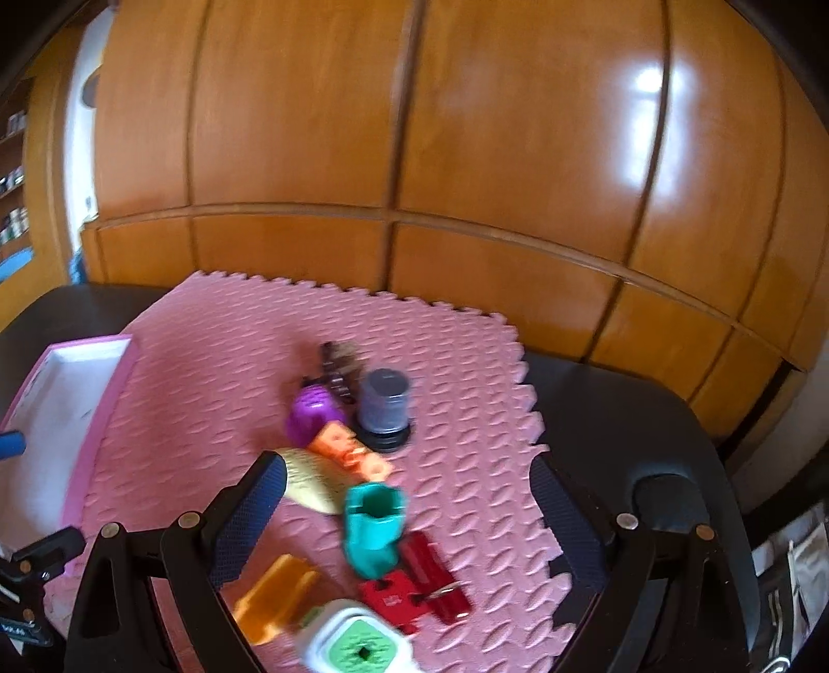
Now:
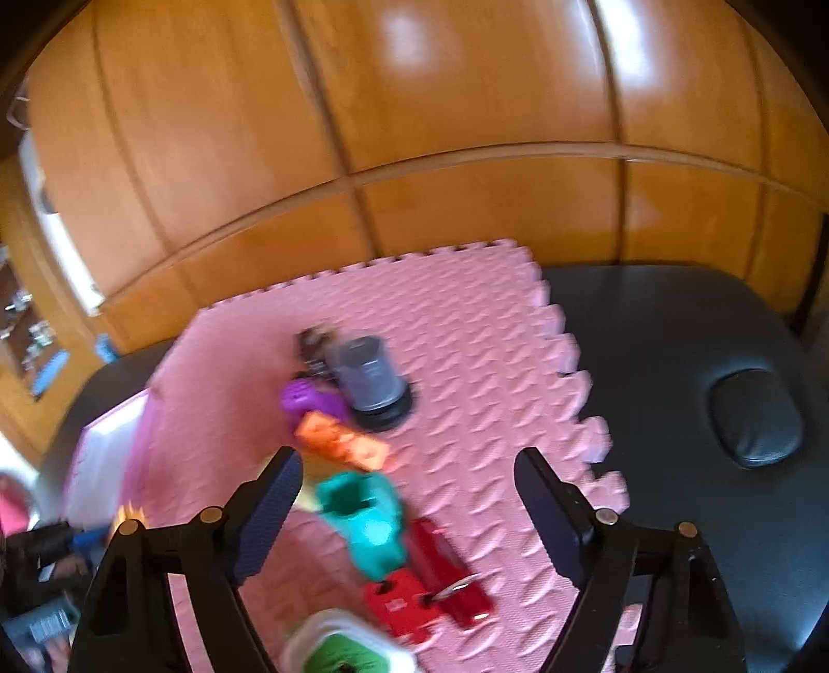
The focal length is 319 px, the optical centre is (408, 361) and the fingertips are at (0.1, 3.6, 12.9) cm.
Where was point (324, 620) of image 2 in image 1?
[344, 607]
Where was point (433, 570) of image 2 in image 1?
[426, 575]
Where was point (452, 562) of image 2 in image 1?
[442, 570]
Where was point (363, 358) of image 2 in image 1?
[392, 390]
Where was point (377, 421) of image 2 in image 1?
[379, 443]
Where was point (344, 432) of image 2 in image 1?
[357, 445]
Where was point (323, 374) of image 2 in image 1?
[340, 389]
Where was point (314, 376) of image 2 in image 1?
[330, 388]
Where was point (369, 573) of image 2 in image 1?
[362, 572]
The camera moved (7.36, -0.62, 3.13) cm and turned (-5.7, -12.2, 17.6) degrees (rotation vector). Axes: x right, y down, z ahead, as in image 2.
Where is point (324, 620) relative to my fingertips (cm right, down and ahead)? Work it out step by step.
Same point in image 1: (344, 607)
Lens distortion: too large to triangulate
Depth ≈ 11.0 cm
Right of the camera ≈ -4.0 cm
Down from the camera ≈ 12.3 cm
Offset = (right, down, depth) − fingertips = (-4.0, 12.3, 11.0) − (0.1, 3.6, 12.9) = (-4.1, 8.7, -1.9) cm
Between the fingers? no
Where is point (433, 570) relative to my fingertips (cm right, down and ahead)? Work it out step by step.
Same point in image 1: (426, 575)
Lens distortion: too large to triangulate
Depth ≈ 14.0 cm
Right of the camera ≈ 1.3 cm
Down from the camera ≈ 10.9 cm
Offset = (right, down, depth) − fingertips = (1.3, 10.9, 14.0) − (0.1, 3.6, 12.9) = (1.2, 7.3, 1.1) cm
Between the fingers? no
